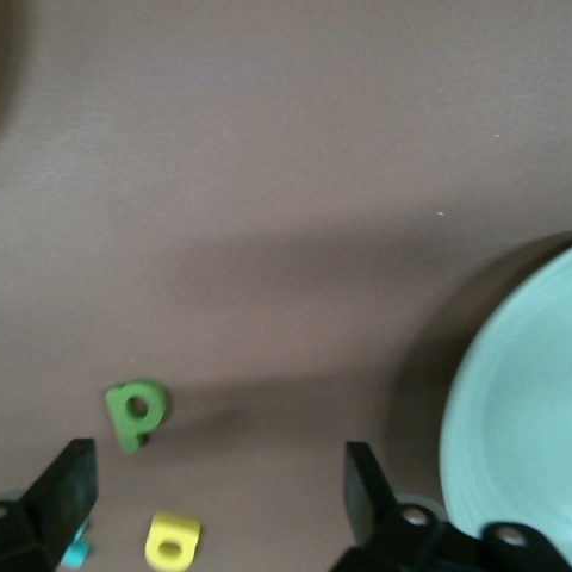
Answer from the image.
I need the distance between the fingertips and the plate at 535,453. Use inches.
6.1 inches
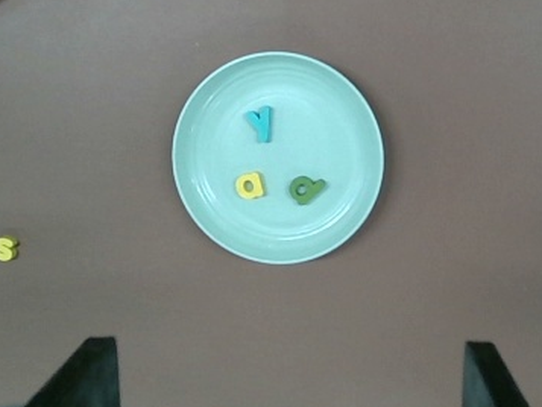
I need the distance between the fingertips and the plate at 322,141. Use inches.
15.8 inches
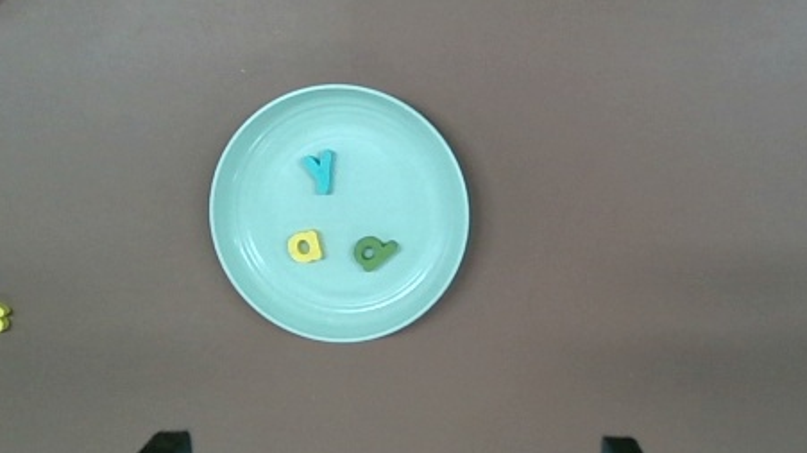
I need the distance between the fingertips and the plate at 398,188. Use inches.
15.2 inches
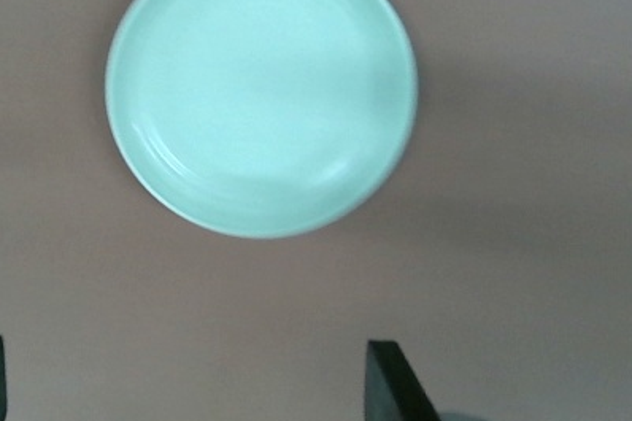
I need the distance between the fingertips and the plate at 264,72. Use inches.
10.7 inches
